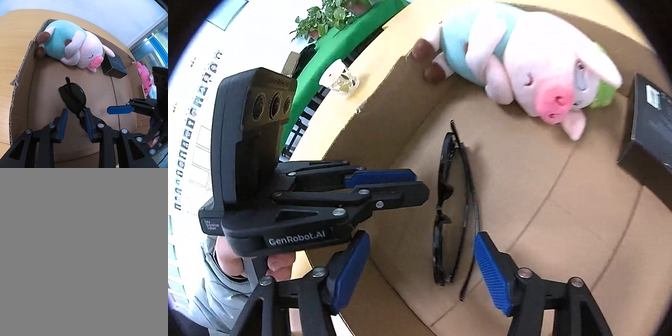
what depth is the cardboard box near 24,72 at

0.087 metres

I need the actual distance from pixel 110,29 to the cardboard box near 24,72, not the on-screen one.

0.847 metres

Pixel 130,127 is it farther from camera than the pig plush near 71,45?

yes

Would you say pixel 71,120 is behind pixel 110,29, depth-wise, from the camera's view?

no

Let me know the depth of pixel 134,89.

0.348 metres

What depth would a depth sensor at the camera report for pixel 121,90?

0.295 metres

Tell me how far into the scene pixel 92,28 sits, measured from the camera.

0.494 metres

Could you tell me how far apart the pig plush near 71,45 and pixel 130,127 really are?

0.346 metres

